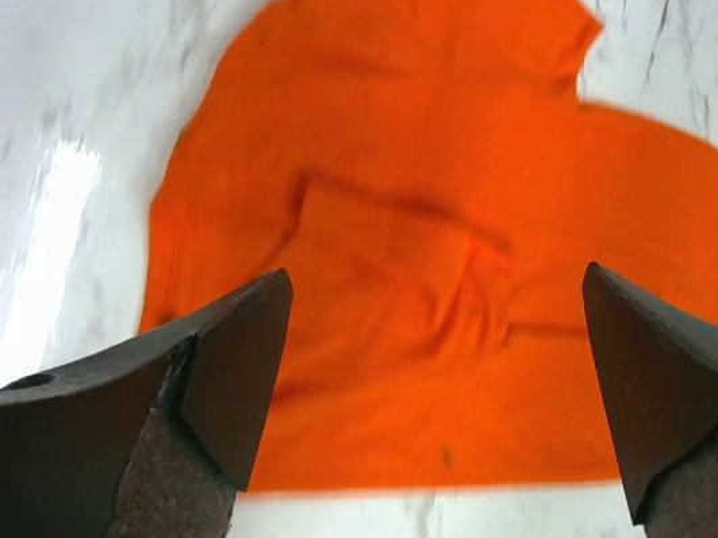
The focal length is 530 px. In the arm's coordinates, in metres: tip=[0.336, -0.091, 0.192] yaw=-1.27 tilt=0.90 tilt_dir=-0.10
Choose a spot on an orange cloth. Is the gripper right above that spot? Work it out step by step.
Orange cloth: pixel (392, 142)
Going straight down, the gripper lands at: (302, 228)
Offset right in the image ≈ 0.056 m
Offset up in the image ≈ 0.050 m
Image right, in the arm's axes = (cos(yaw), sin(yaw)) = (cos(-1.27), sin(-1.27)) = (0.296, -0.955)
Image up, in the arm's axes = (-sin(yaw), cos(yaw)) = (0.955, 0.296)
Move = offset right · image right + offset up · image up = 0.056 · (0.296, -0.955) + 0.050 · (0.955, 0.296) = (0.064, -0.039) m
Goal = tip + move = (0.336, -0.091) + (0.064, -0.039) = (0.400, -0.130) m
Distance to move = √(0.064² + (-0.039)²) = 0.075 m
Lined up (within 0.02 m)? 0.075 ≥ 0.02, so no
